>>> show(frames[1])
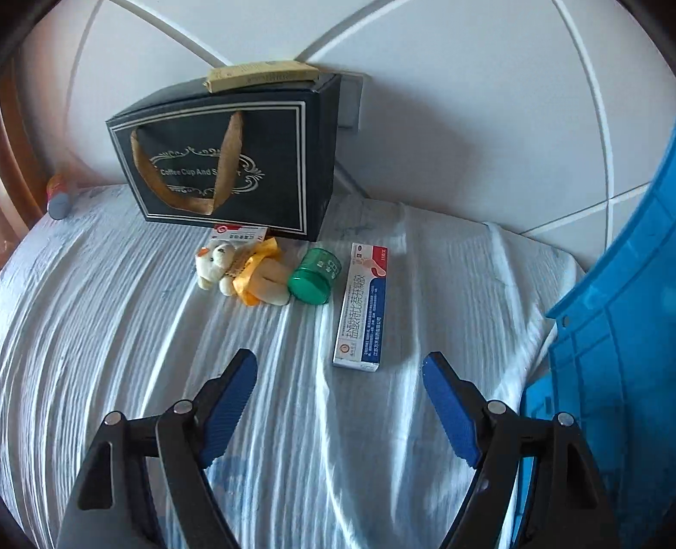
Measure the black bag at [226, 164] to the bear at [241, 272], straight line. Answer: 11 centimeters
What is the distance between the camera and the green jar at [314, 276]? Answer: 24 centimeters
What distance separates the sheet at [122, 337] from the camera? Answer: 22 centimeters
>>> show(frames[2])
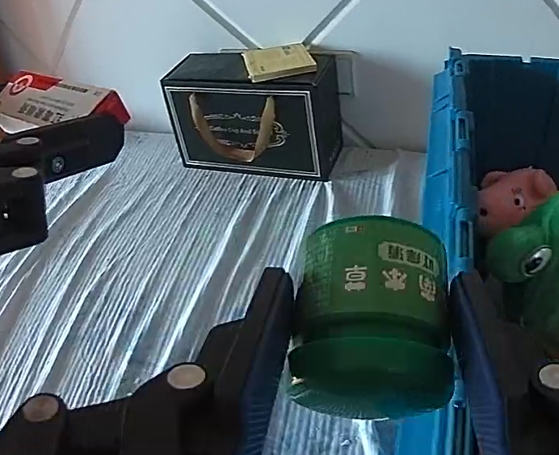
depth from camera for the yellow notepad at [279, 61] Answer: 76 centimeters
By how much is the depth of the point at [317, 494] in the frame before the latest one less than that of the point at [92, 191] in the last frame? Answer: 76 centimeters
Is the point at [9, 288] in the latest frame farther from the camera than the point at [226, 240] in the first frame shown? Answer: yes
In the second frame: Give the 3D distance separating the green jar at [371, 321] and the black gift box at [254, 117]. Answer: 70 centimeters
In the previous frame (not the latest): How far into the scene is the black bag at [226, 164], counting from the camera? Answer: 22 centimeters
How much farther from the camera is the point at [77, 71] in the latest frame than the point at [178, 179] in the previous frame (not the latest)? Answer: 77 centimeters
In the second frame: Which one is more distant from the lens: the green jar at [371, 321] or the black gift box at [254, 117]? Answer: the black gift box
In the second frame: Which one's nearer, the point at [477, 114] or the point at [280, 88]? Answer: the point at [477, 114]
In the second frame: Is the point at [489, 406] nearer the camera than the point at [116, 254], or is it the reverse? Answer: the point at [489, 406]
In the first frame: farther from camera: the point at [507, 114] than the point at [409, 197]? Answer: no
